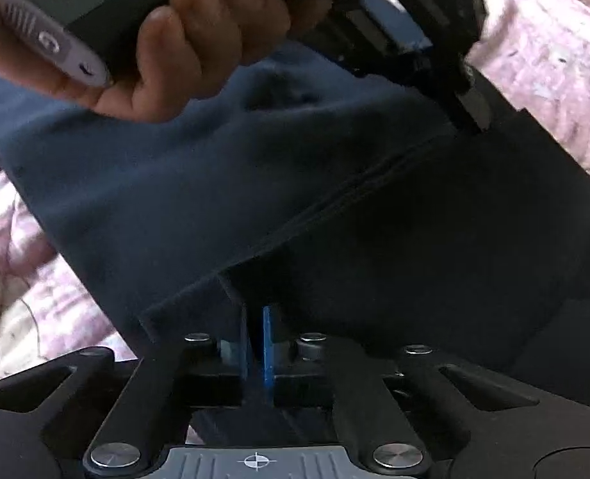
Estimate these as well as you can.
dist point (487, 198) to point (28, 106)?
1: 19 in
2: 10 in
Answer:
2: 10 in
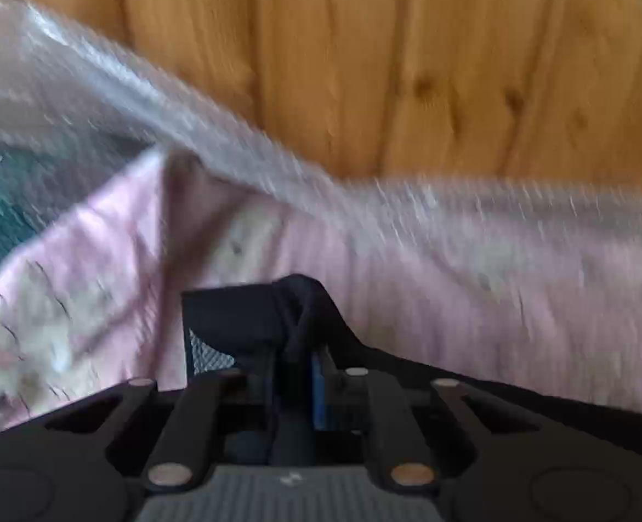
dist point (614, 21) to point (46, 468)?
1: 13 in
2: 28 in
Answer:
1: 13 in
